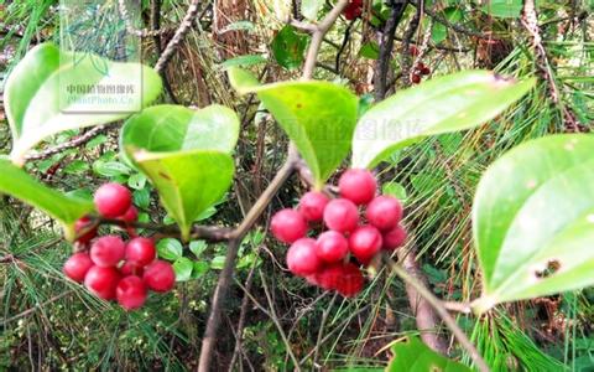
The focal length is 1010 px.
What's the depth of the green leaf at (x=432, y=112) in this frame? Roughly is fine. Around 0.24 m.
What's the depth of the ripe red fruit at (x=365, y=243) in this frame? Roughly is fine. Around 0.23 m.
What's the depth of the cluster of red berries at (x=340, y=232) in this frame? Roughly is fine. Around 0.23 m.
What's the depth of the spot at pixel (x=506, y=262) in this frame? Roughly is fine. Around 0.23 m.
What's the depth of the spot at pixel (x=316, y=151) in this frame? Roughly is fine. Around 0.24 m.
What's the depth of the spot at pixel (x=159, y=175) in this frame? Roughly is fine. Around 0.23 m.
